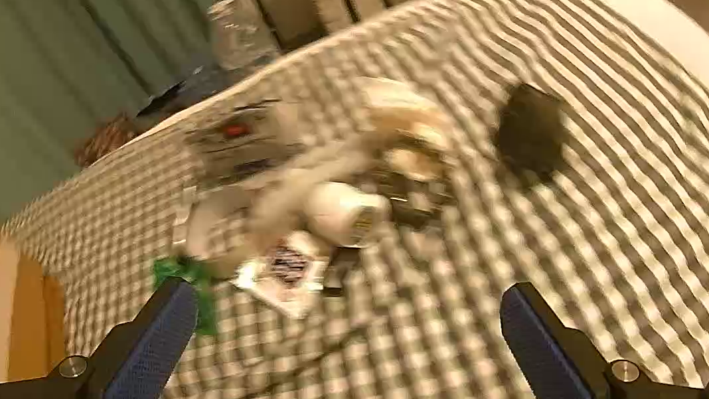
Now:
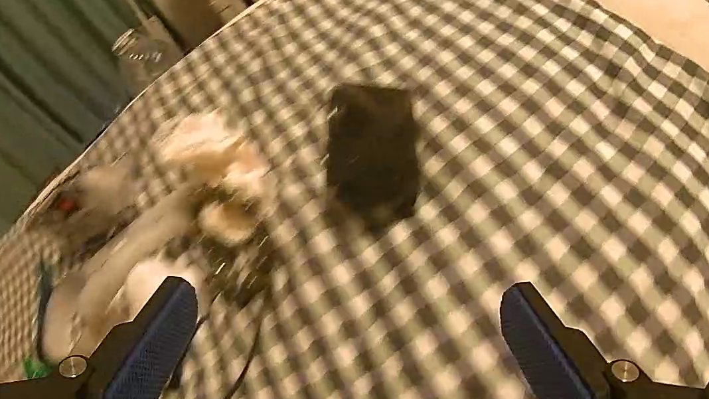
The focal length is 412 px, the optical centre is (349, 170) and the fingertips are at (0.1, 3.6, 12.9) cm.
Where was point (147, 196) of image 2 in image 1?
[315, 137]
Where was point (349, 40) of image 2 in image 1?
[505, 53]
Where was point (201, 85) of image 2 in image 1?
[375, 59]
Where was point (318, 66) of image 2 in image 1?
[481, 66]
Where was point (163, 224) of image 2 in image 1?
[345, 158]
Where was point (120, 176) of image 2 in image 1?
[295, 116]
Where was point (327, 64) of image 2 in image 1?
[489, 66]
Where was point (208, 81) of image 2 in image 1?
[383, 58]
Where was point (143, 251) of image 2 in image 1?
[325, 177]
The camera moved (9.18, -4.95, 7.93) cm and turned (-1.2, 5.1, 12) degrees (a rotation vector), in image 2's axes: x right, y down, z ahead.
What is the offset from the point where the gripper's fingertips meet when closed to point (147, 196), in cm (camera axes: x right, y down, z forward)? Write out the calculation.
In image 1: (315, 137)
Lens distortion: too large to triangulate
Estimated depth: about 31.1 cm
Right of the camera: about -16.8 cm
Down from the camera: about 2.2 cm
Offset = (right, down, depth) - fingertips = (-16.8, 2.2, 31.1) - (0.1, 3.6, 12.9) = (-16.9, -1.4, 18.2) cm
If I closed now, would that point be between the fingertips? no
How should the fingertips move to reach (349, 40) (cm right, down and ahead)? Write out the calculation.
In image 1: (505, 53)
Lens distortion: too large to triangulate
Estimated depth: about 30.3 cm
Right of the camera: about 0.0 cm
Down from the camera: about -9.9 cm
Offset = (right, down, depth) - fingertips = (0.0, -9.9, 30.3) - (0.1, 3.6, 12.9) = (-0.1, -13.5, 17.4) cm
If I closed now, would that point be between the fingertips? no
